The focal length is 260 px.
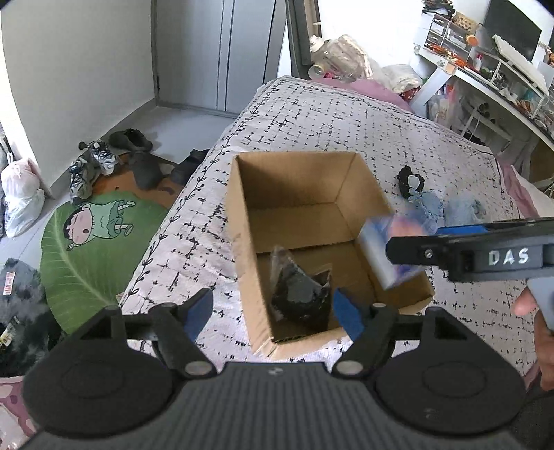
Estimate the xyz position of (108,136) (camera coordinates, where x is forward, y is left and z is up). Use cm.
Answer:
(110.6, 88.8, 50.7)

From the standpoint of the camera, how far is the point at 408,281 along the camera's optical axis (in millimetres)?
235

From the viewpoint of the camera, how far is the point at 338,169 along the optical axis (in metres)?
0.319

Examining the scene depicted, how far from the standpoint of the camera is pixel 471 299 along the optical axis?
11.55 inches

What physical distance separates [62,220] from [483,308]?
1.318 m

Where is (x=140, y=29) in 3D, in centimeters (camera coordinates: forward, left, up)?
(95.4, 74.5, 111.8)

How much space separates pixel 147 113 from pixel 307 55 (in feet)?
3.609

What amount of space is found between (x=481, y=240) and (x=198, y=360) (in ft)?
0.459

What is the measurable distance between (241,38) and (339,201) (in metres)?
1.200

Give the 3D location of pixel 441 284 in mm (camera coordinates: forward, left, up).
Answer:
(310, -241, -77)

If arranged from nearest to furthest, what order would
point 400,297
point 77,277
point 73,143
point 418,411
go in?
point 418,411, point 400,297, point 77,277, point 73,143

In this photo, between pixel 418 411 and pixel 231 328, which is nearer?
pixel 418 411

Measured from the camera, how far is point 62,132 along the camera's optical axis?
805mm

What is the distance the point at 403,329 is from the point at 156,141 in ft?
4.576

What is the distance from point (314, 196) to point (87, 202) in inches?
39.41

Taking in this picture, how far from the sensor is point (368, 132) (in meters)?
0.551

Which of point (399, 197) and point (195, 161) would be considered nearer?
point (399, 197)

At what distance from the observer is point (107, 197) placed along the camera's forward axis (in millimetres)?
915

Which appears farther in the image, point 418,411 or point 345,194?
point 345,194

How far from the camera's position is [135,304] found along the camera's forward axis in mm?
240

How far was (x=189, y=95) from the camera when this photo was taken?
1.367m

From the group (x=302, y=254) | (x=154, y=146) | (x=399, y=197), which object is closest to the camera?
(x=302, y=254)

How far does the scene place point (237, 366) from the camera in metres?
0.060
